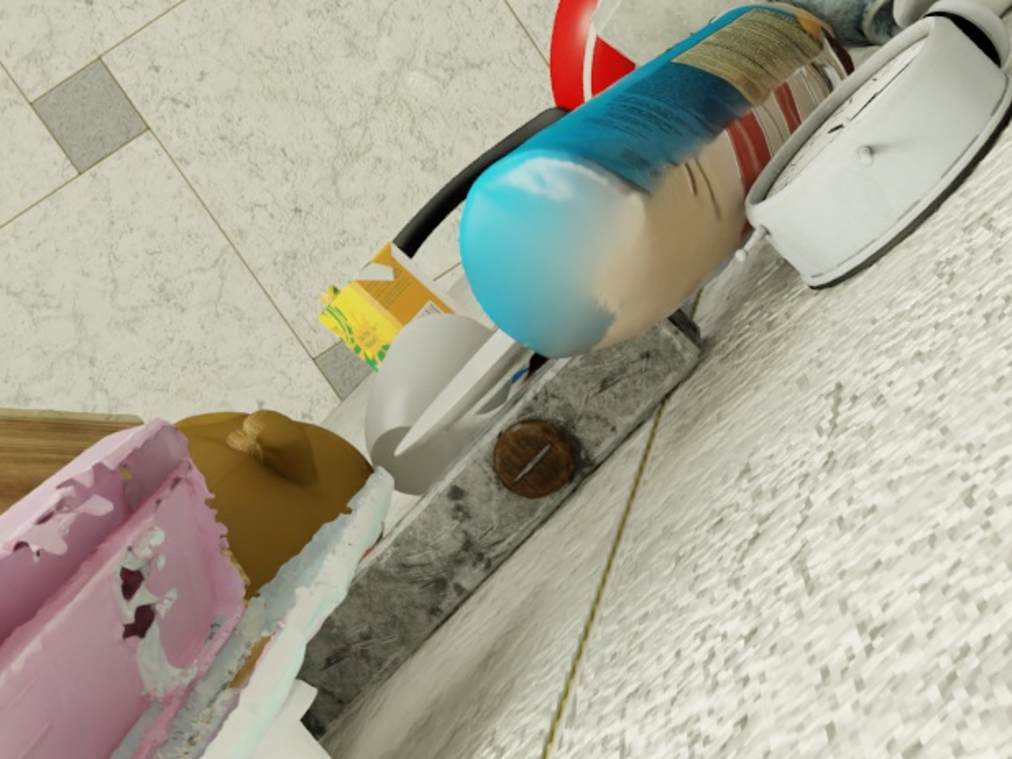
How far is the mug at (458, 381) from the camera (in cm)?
80.0
